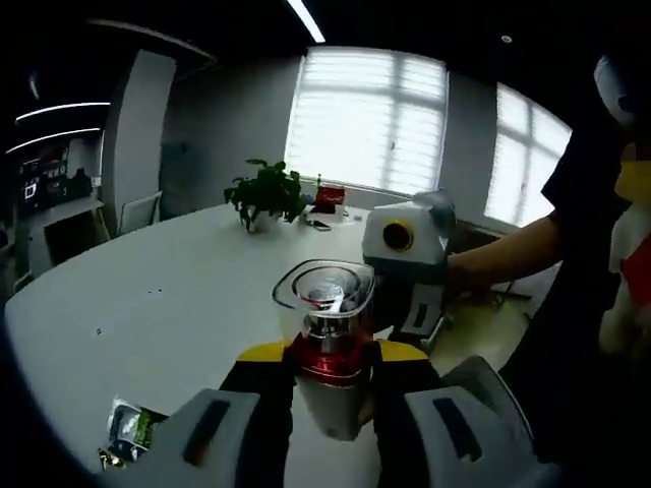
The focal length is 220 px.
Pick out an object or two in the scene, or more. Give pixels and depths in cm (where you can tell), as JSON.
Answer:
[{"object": "sachet", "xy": [127, 432]}, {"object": "potted plant", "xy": [267, 193], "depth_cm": 87.5}, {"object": "white bottle", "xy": [328, 391], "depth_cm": 9.4}]

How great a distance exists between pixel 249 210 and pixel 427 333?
3.017 feet

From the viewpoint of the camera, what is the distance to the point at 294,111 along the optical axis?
219.1 cm

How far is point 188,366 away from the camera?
276mm

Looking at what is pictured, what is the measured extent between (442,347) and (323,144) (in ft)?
7.709

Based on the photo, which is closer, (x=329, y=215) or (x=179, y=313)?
(x=179, y=313)

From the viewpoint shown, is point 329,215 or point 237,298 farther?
point 329,215

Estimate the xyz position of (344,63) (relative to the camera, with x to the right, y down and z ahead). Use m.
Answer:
(0.166, -2.151, 1.908)

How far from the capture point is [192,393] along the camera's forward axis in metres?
0.228

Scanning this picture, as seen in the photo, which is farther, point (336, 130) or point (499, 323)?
point (336, 130)

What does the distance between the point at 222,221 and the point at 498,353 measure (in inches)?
91.37

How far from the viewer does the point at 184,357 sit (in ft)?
0.954

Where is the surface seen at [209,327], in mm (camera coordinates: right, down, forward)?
(-260, 182, 382)

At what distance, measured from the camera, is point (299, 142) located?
2325 mm

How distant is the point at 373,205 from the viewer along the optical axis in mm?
2350

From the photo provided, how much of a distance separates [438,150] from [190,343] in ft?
8.464

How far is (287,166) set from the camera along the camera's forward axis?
2434 millimetres

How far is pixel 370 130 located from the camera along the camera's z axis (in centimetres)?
213.7
